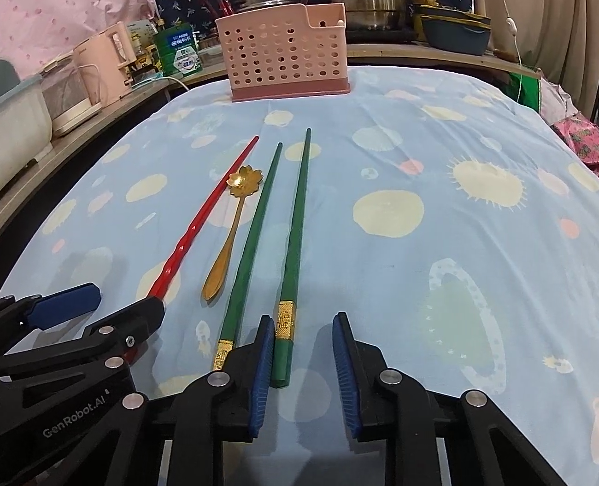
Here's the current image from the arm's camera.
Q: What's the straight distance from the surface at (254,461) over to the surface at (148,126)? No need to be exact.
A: The distance separating the surface at (254,461) and the surface at (148,126) is roughly 47 cm.
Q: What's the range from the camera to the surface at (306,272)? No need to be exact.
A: Looking through the camera, the surface at (306,272) is about 15 cm away.
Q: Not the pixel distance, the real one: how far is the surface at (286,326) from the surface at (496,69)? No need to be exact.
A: The straight-line distance between the surface at (286,326) and the surface at (496,69) is 85 cm.
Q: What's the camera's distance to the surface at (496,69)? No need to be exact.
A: The distance between the lens and the surface at (496,69) is 53 cm.
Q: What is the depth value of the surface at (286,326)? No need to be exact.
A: The distance between the lens and the surface at (286,326) is 12 cm.
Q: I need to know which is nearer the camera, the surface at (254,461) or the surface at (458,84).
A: Of the surface at (254,461) and the surface at (458,84), the one in front from the camera's view is the surface at (254,461).
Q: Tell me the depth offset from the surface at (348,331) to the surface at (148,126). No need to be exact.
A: How much farther the surface at (148,126) is than the surface at (348,331) from the camera: 30 cm.
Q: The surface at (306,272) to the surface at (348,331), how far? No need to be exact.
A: Measured point to point, the surface at (306,272) and the surface at (348,331) are 5 cm apart.
